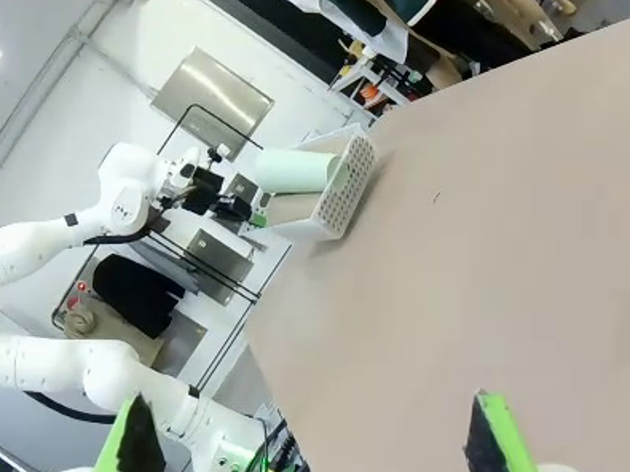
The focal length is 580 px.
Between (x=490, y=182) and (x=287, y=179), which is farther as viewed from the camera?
(x=287, y=179)

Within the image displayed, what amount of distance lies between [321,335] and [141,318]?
3.509 m

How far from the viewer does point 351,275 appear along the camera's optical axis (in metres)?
0.858

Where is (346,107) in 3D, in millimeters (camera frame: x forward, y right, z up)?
(4588, 258, 1030)

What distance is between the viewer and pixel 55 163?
13.544 feet

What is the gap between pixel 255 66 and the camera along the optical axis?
4447mm

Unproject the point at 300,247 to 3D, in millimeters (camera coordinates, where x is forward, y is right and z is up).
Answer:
(1214, -30, -25)

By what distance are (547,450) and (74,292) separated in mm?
4224

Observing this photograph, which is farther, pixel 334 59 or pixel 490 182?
pixel 334 59

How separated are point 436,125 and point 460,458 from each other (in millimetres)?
620

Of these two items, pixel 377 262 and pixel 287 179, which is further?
pixel 287 179

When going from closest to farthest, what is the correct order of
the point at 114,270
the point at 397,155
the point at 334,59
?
1. the point at 397,155
2. the point at 114,270
3. the point at 334,59

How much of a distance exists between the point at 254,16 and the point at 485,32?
2.741m

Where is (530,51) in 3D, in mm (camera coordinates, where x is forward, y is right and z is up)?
(2283, 922, 784)

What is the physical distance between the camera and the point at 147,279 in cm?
410.3

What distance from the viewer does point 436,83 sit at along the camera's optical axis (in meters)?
2.680

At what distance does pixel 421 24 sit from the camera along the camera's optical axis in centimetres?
212.1

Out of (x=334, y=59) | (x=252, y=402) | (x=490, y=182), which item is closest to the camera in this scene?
(x=490, y=182)

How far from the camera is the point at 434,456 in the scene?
43.4 cm

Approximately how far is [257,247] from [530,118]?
151.81 inches

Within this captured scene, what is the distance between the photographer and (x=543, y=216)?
0.500 metres

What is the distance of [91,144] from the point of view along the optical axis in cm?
419.0

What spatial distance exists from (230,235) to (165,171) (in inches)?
129.97
